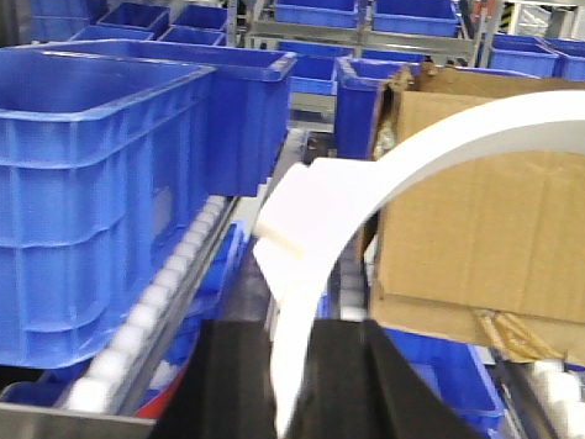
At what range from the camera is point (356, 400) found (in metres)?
0.092

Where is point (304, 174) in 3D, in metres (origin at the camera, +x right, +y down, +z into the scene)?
(0.003, -0.010, 0.133)

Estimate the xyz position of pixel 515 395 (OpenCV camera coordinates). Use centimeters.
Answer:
(19.1, 15.1, 53.4)

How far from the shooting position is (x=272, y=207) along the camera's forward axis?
0.130 metres

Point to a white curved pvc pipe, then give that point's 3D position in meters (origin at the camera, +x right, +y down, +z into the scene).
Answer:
(319, 222), at (0.005, 0.001, 0.111)

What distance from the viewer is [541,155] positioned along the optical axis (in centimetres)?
47.5

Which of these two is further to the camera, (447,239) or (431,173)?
(447,239)

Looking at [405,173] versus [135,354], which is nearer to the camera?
[405,173]

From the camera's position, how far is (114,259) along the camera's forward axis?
1.557ft

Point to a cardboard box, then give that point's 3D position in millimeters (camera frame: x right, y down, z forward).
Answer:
[535, 222], at (192, 2, 489)

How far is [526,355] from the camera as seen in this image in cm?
52.4

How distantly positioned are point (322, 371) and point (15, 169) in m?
0.342

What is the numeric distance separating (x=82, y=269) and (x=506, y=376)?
37.7 centimetres

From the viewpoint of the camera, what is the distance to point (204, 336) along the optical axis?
103 mm

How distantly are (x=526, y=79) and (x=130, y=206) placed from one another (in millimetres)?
390

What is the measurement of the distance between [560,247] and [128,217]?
13.72 inches

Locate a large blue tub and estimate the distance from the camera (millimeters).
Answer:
(42, 197), 396 millimeters

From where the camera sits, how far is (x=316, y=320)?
0.109 meters

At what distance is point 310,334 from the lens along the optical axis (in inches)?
4.16

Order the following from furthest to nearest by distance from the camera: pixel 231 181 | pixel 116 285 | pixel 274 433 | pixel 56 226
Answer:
pixel 231 181 > pixel 116 285 > pixel 56 226 > pixel 274 433
